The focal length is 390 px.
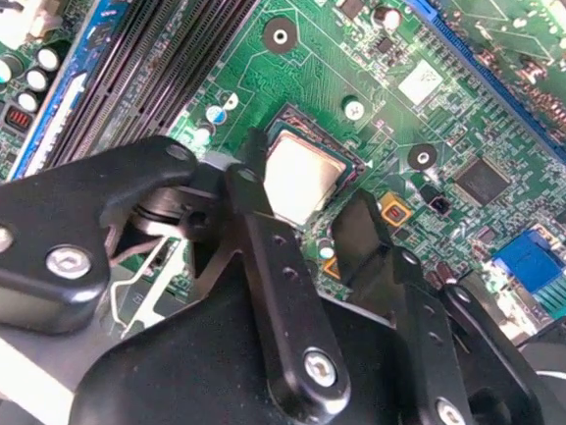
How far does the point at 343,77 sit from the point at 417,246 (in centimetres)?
8.9

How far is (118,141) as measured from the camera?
0.15 m

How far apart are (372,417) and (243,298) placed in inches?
1.26

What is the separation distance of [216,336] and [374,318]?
43 mm

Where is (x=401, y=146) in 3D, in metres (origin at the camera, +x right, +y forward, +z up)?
(0.048, 0.157, 0.027)

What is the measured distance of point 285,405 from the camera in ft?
0.21

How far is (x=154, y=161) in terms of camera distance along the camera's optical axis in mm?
97

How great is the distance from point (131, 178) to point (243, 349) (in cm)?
4.7

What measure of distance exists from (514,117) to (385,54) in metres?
0.06

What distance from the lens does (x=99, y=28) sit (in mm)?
107

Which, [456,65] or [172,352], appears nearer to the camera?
[172,352]

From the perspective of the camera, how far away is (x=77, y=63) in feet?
0.36

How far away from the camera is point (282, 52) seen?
135 millimetres

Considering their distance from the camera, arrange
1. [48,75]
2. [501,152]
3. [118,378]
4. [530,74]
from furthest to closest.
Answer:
1. [501,152]
2. [48,75]
3. [530,74]
4. [118,378]

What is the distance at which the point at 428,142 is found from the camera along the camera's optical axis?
6.16 inches

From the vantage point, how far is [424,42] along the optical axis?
0.14m

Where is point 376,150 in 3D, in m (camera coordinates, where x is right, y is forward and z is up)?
(0.038, 0.157, 0.025)

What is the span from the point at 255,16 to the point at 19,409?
23.8cm

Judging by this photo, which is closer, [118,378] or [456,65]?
[118,378]

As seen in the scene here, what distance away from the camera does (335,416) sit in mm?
67

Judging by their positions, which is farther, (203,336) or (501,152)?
(501,152)

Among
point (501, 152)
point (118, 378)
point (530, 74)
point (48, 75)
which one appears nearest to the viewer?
point (118, 378)

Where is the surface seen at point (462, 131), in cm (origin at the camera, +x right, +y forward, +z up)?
(7.2, 15.4, 3.2)
